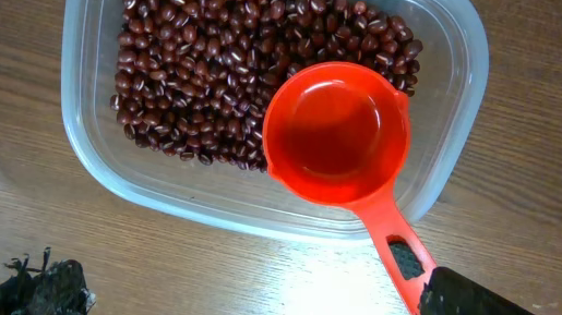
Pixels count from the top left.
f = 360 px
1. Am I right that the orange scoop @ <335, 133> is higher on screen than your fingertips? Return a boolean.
True
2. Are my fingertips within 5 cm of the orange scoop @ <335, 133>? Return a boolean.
False
